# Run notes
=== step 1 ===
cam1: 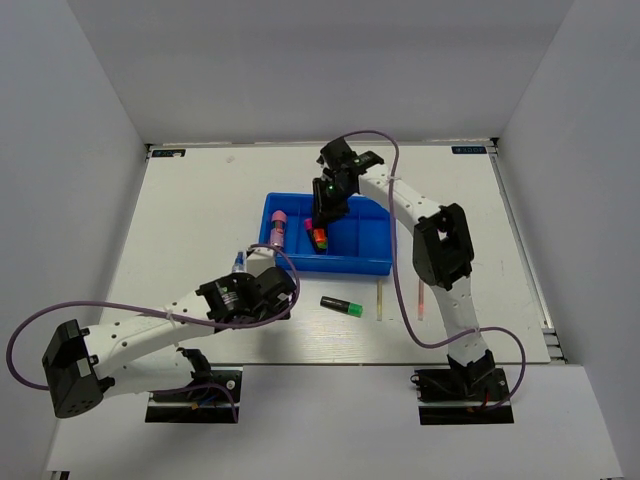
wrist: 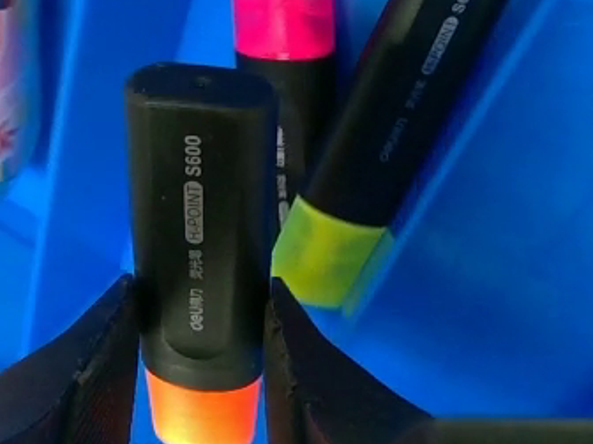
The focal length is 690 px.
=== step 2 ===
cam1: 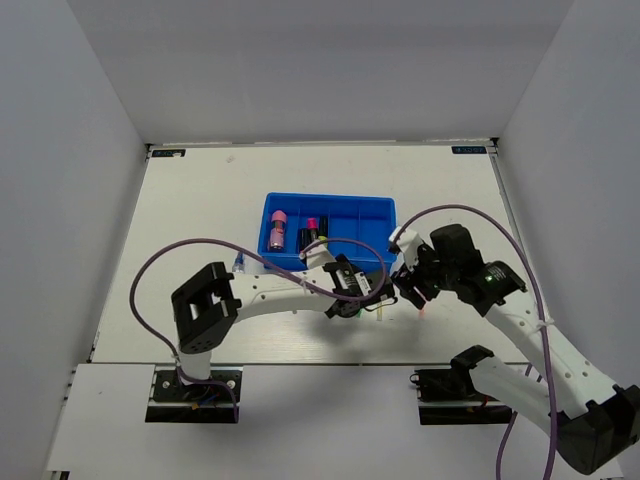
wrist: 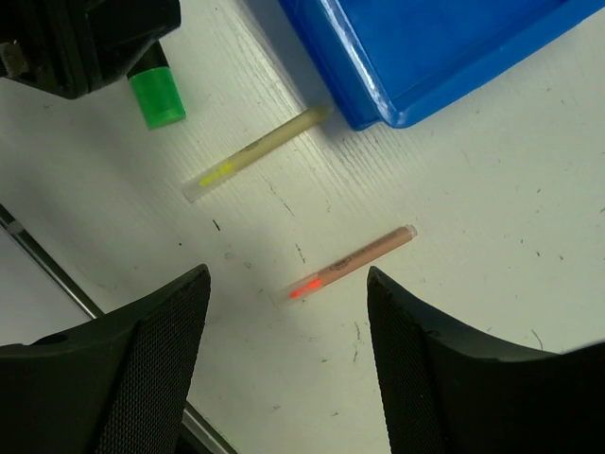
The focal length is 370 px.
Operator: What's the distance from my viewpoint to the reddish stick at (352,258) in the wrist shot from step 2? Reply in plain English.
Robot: The z-distance from the camera to the reddish stick at (352,258) in the wrist shot from step 2 is 28.4 cm.
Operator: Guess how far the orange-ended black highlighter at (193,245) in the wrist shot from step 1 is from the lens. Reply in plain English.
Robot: The orange-ended black highlighter at (193,245) in the wrist shot from step 1 is at a depth of 12.3 cm.
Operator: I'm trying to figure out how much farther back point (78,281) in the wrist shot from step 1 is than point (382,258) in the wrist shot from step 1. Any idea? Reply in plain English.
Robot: Depth-wise, point (78,281) in the wrist shot from step 1 exceeds point (382,258) in the wrist shot from step 1 by 4.0 cm.
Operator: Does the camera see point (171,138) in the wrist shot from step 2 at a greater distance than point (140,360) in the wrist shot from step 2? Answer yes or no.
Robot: Yes.
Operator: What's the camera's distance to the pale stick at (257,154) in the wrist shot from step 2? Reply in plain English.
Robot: From the lens, the pale stick at (257,154) in the wrist shot from step 2 is about 25.6 cm away.
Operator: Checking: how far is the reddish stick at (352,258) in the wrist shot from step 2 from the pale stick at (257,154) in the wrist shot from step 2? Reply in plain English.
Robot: In the real scene, the reddish stick at (352,258) in the wrist shot from step 2 and the pale stick at (257,154) in the wrist shot from step 2 are separated by 10.5 cm, point to point.
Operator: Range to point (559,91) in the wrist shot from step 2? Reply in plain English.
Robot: The camera is separated from point (559,91) in the wrist shot from step 2 by 27.7 cm.
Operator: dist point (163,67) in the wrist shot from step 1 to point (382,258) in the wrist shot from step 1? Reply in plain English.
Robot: Point (163,67) in the wrist shot from step 1 and point (382,258) in the wrist shot from step 1 are 9.5 cm apart.
